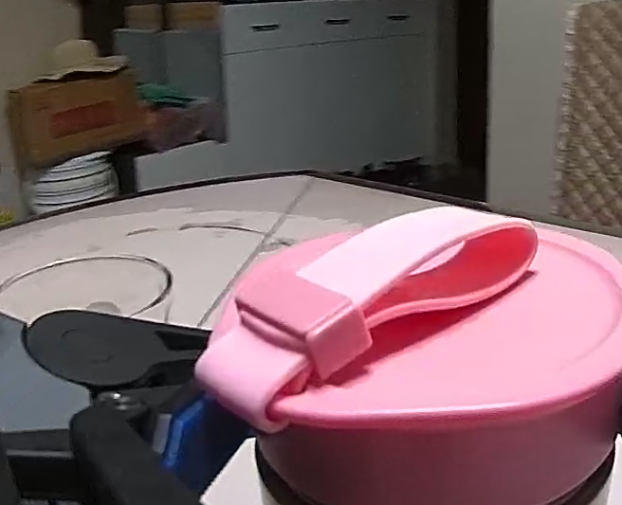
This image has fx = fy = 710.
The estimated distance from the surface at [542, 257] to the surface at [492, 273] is 2.0 cm.
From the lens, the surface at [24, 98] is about 199.1 cm away.
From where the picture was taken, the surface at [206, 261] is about 55.7 cm away.
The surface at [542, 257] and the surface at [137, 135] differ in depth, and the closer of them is the surface at [542, 257].
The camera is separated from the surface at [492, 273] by 13.4 cm.
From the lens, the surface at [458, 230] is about 13.3 cm away.
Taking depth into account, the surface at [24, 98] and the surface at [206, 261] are 170.6 cm apart.
